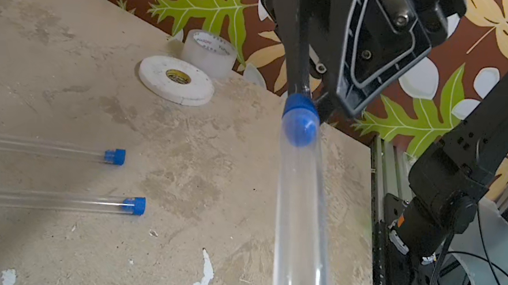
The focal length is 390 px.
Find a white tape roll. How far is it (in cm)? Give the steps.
Pixel: (173, 77)
Edges: (139, 66), (212, 94)
Apparent span = sqrt((212 - 139)^2 + (94 - 66)^2) = 78 px
Actual span: about 12.0 cm
Distance = focal length * actual span / apparent span = 390 * 12.0 / 78 = 60.0 cm
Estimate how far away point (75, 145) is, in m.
0.43
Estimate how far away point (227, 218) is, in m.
0.45
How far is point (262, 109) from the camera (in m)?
0.71
